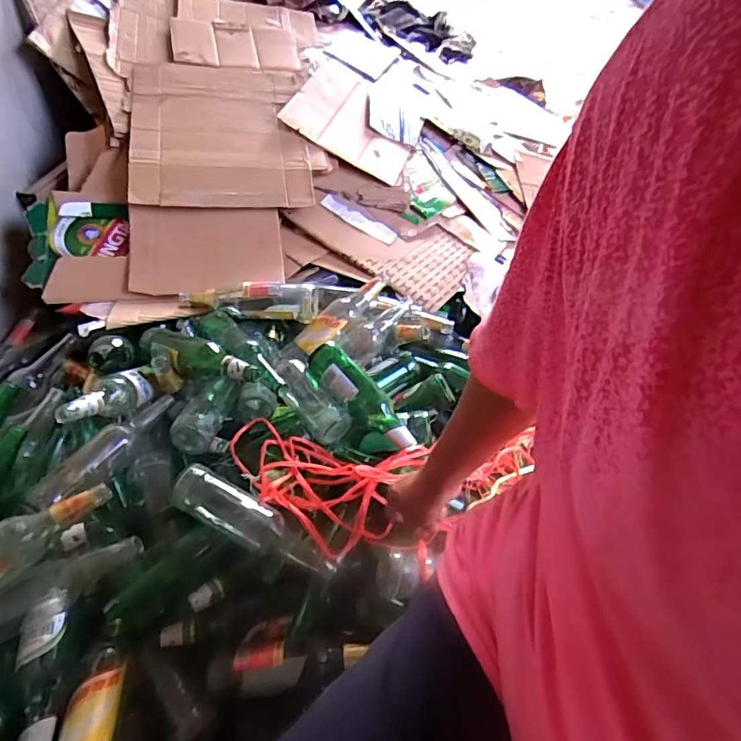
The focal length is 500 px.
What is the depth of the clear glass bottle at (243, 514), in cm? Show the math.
Edge pixels: (177, 479), (334, 572)
Real size ≈ 26.9 cm
Size in the image = √((334 - 177)² + (572 - 479)²) = 182 px
Depth = focal length × real size / size in the image = 500 × 26.9 / 182 = 73.9 cm
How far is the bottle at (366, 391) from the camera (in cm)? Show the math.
Edge pixels: (318, 347), (404, 450)
Real size ≈ 23.7 cm
Size in the image = √((404 - 318)² + (450 - 347)²) = 134 px
Depth = focal length × real size / size in the image = 500 × 23.7 / 134 = 88.4 cm
